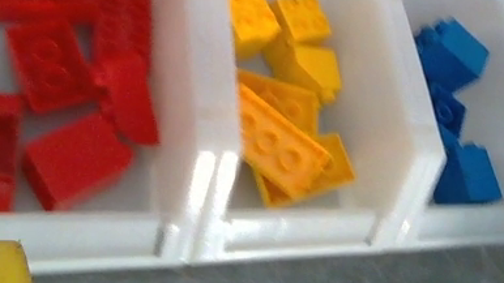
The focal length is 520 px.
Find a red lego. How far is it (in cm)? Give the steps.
Position in the image: (77, 159)
Edges: (31, 185), (118, 139)
Apparent size = √((118 − 31)² + (185 − 139)²) = 98 px
Physical size ≈ 4.4 cm
Depth = focal length × physical size ÷ apparent size = 520 × 4.4 ÷ 98 = 23.3 cm
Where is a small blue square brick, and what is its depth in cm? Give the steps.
Position in the image: (452, 55)
Edges: (422, 29), (473, 81)
Apparent size = √((473 − 422)² + (81 − 29)²) = 73 px
Physical size ≈ 5.1 cm
Depth = focal length × physical size ÷ apparent size = 520 × 5.1 ÷ 73 = 36.3 cm
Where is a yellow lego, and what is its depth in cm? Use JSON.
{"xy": [255, 22], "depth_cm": 31.2}
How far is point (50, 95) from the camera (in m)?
0.255
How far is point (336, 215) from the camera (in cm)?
27.2
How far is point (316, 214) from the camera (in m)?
0.267
